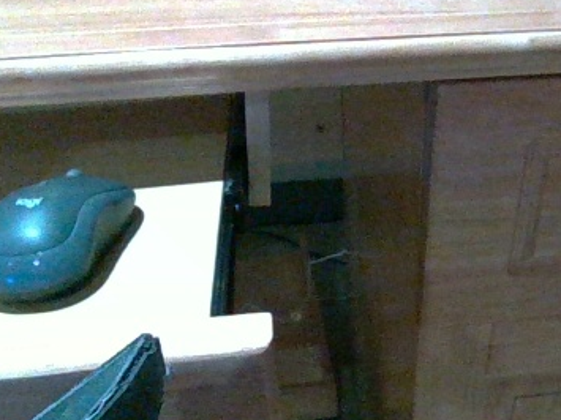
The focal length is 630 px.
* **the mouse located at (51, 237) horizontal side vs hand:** Left
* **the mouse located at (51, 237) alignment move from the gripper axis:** Left 143 millimetres, down 73 millimetres
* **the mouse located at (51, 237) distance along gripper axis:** 154 millimetres
